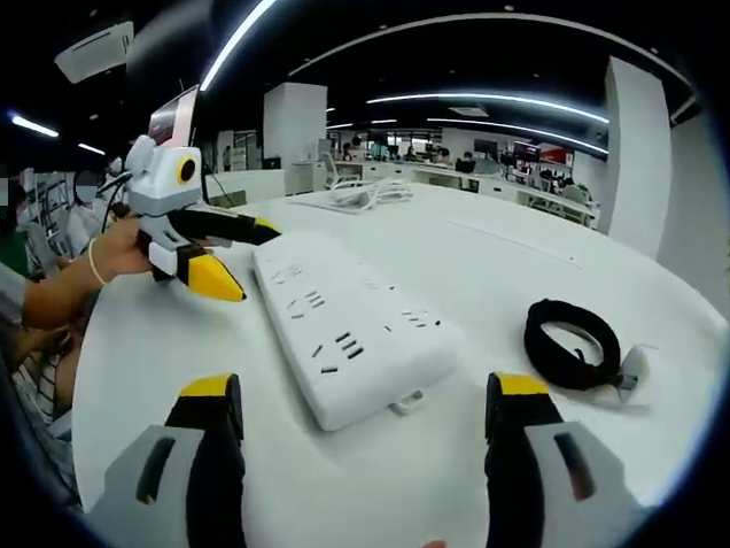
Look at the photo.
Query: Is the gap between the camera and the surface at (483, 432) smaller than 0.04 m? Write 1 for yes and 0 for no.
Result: 0
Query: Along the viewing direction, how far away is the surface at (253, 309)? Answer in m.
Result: about 0.187 m
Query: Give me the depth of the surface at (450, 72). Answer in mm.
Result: about 2779 mm
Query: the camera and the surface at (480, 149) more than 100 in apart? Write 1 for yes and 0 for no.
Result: 1
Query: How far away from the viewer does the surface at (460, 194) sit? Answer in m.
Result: about 0.833 m
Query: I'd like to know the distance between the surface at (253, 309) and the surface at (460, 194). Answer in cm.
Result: about 85.8 cm
